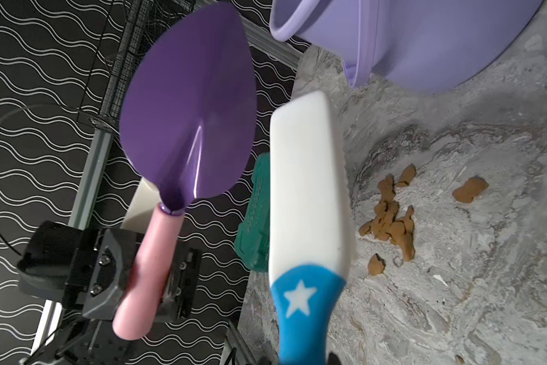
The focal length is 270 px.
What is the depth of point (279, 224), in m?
0.11
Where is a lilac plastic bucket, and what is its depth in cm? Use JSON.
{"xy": [424, 35], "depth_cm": 21.5}
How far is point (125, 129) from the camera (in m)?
0.14
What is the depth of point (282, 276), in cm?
10.2
